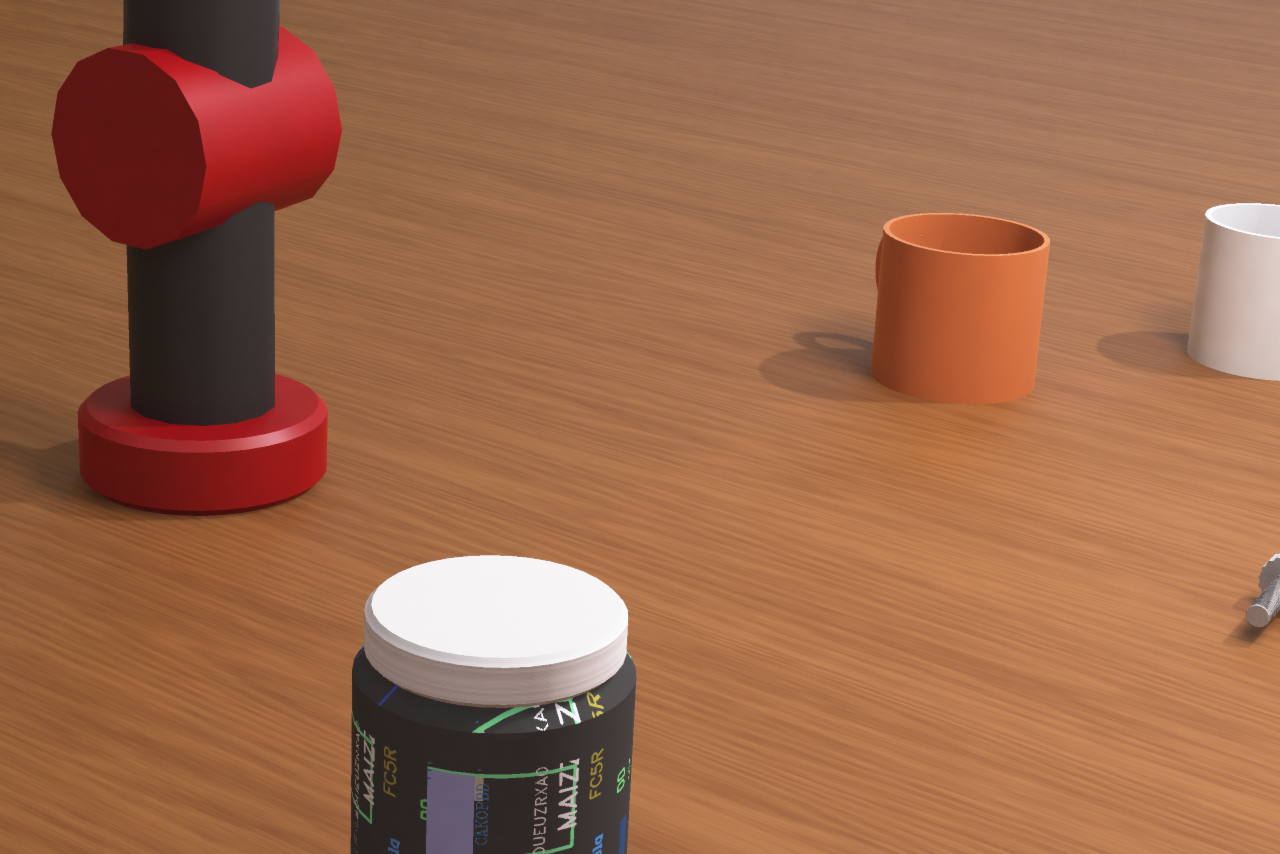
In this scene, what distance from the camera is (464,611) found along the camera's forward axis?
0.64m

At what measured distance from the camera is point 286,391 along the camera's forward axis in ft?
3.46

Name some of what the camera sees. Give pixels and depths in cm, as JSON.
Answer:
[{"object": "mug", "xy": [959, 307], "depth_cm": 118.1}]

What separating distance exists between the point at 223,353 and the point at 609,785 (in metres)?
0.42

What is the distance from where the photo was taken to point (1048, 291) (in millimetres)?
1412

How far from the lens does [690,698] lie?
33.67 inches

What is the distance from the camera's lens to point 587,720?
0.63m

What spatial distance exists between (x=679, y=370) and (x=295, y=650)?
400mm

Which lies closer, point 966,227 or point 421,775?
point 421,775

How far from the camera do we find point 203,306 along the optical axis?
989 millimetres

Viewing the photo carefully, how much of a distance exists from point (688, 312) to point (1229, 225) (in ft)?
1.03

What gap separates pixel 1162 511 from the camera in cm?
106.4

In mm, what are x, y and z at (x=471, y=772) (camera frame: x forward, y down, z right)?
(619, 94, -46)

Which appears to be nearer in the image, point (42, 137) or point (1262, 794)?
point (1262, 794)

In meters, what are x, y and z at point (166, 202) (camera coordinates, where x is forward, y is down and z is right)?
(0.955, -0.094, -0.198)

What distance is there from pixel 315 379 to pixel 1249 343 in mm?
510

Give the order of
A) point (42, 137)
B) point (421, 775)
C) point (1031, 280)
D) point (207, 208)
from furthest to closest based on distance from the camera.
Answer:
point (42, 137) > point (1031, 280) > point (207, 208) > point (421, 775)

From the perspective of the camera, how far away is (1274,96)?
2.07m
